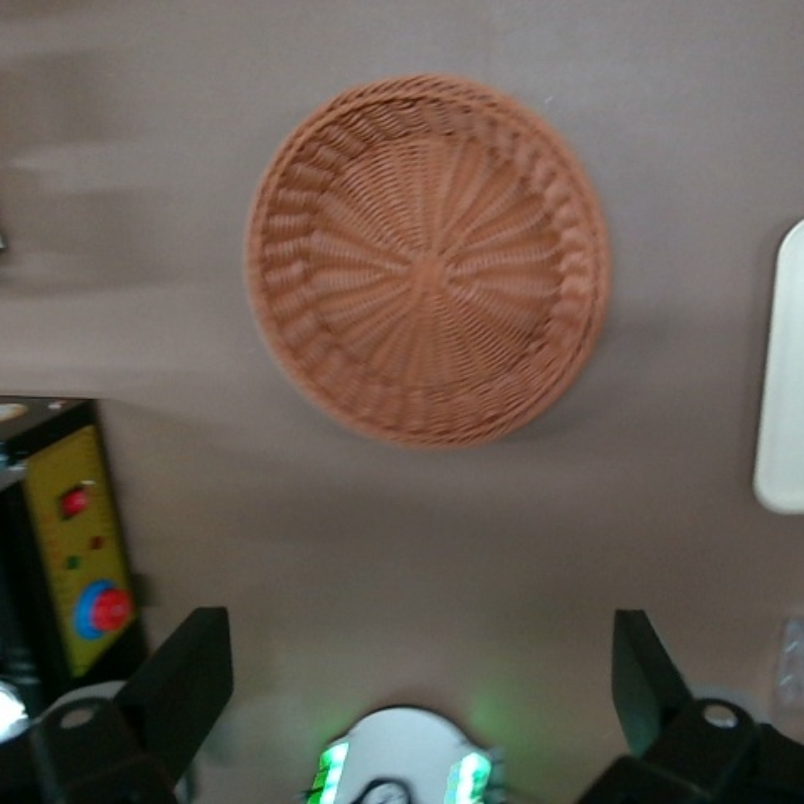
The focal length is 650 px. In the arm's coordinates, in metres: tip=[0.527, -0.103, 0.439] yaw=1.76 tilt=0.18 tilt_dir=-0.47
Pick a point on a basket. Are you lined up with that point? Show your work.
Basket: at (426, 260)
Going straight down, the gripper lands at: (513, 321)
Error right in the picture ~ -0.076 m
Error up in the picture ~ 0.052 m
Picture right, in the arm's axes = (cos(yaw), sin(yaw)) = (cos(1.76), sin(1.76)) = (-0.188, 0.982)
Picture up, in the arm's axes = (-sin(yaw), cos(yaw)) = (-0.982, -0.188)
Move = error right * picture right + error up * picture up = -0.076 * (-0.188, 0.982) + 0.052 * (-0.982, -0.188) = (-0.037, -0.084) m
Target = tip + move = (0.527, -0.103) + (-0.037, -0.084) = (0.490, -0.187) m
Distance to move = sqrt((-0.037)**2 + (-0.084)**2) = 0.092 m
Lined up (within 0.02 m)? 0.092 >= 0.02, so no
